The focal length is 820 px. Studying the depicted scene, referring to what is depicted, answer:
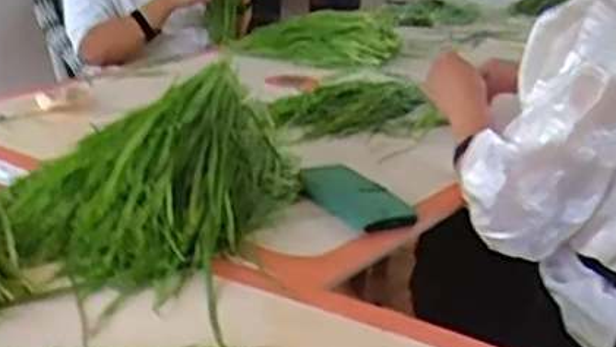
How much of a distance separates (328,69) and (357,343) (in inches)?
35.91

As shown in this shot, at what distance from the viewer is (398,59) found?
1557mm

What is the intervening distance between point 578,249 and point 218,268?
0.458m

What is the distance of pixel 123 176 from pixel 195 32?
1.258 meters

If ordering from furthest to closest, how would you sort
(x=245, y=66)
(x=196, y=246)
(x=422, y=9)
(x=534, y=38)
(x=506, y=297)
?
(x=422, y=9) > (x=245, y=66) > (x=506, y=297) > (x=534, y=38) > (x=196, y=246)

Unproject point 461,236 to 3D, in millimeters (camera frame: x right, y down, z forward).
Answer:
(195, 80, 1053)

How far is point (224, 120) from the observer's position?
0.904m

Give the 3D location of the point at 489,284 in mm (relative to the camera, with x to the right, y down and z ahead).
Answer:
(241, 148, 1103)

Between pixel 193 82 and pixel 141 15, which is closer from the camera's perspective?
pixel 193 82

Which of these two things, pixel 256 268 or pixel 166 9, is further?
pixel 166 9

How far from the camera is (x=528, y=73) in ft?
2.979

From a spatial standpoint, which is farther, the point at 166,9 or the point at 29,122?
the point at 166,9

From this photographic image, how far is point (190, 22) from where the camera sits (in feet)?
6.594

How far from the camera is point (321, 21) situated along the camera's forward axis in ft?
5.121

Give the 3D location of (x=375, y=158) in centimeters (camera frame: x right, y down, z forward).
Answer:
(8.8, -1.9, 107.8)

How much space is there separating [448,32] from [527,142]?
2.709 ft

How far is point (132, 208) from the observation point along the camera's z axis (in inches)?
31.40

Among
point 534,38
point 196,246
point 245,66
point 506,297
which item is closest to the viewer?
point 196,246

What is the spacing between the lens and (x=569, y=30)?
841 millimetres

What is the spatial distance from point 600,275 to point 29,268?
65.3 centimetres

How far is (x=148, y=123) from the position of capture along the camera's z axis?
2.871 feet

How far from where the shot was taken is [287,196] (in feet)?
3.059

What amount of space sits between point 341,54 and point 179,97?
688 millimetres
